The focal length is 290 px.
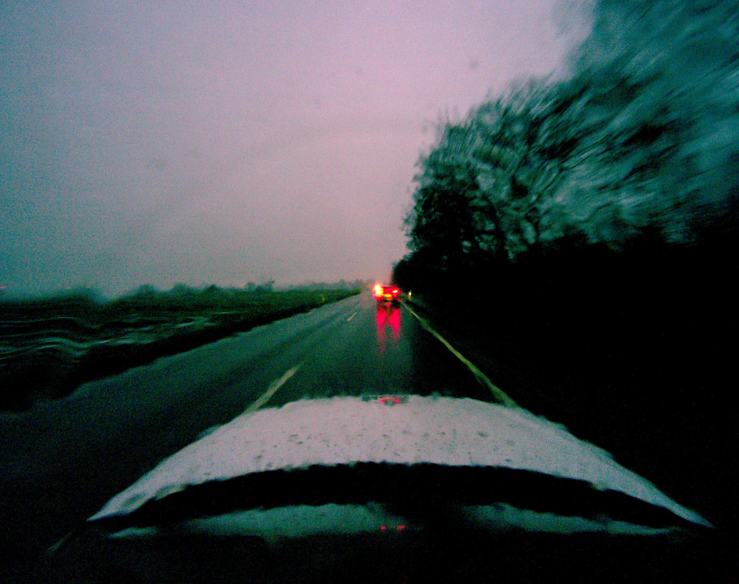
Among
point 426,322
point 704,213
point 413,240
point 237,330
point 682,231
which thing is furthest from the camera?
point 413,240

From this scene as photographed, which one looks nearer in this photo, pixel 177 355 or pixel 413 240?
pixel 177 355

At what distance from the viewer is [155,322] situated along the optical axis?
26367 mm

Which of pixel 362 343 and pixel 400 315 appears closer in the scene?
pixel 362 343

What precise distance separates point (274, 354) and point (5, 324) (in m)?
40.0

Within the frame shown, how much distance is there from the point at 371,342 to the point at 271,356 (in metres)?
2.48

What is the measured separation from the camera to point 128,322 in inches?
1067

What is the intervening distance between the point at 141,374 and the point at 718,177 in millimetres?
12711

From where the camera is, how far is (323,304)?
94.4ft

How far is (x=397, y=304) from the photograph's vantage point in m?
21.3

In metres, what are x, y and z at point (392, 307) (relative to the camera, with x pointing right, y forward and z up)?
(1.72, 21.41, -1.14)

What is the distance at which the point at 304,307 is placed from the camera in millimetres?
24975

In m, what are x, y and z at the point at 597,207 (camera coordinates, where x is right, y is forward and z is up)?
(7.70, 9.44, 2.79)

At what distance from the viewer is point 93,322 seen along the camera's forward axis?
95.2 ft

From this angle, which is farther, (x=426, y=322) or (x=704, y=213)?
(x=426, y=322)

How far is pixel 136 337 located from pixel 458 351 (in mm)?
19853

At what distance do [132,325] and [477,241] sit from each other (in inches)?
1142

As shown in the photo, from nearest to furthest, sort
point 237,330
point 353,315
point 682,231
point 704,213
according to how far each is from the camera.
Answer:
point 704,213, point 682,231, point 237,330, point 353,315

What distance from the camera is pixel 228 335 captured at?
1136 centimetres

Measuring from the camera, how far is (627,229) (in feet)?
31.5

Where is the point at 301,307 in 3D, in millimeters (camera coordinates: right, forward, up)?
(-5649, 24792, -1274)

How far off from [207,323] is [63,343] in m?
8.15

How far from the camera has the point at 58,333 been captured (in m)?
21.9
